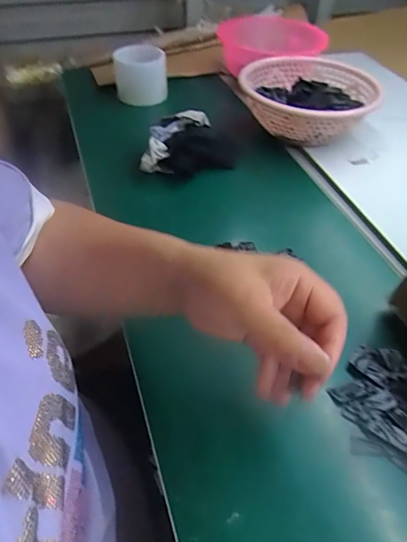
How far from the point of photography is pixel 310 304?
10.76 inches

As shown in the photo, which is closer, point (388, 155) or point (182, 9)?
point (388, 155)

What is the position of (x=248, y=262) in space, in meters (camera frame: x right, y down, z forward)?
(0.030, -0.006, 0.276)

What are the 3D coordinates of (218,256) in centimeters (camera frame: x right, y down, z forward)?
(1.0, -1.0, 28.4)

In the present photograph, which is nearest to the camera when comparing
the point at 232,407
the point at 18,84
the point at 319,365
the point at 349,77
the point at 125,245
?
the point at 319,365

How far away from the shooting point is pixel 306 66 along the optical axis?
64.5cm

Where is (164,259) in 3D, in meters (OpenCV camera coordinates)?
(-0.029, -0.009, 0.305)

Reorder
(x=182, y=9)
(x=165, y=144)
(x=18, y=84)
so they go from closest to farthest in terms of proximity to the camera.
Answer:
(x=165, y=144), (x=18, y=84), (x=182, y=9)

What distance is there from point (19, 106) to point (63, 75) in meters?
0.31

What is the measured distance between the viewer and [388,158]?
0.69 meters

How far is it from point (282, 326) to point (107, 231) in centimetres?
17.6

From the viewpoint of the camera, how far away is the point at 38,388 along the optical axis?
25.2 cm

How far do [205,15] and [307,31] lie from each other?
0.27 metres

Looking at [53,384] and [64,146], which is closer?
[53,384]

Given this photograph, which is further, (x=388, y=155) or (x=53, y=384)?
(x=388, y=155)

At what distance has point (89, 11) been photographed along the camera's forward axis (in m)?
1.04

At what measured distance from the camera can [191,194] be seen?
729 mm

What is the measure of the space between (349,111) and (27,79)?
2.014ft

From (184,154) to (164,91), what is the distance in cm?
23.2

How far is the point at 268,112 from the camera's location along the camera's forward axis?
564 millimetres

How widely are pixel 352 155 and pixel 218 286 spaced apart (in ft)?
1.40

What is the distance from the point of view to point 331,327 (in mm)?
265

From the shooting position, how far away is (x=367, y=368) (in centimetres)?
36.6
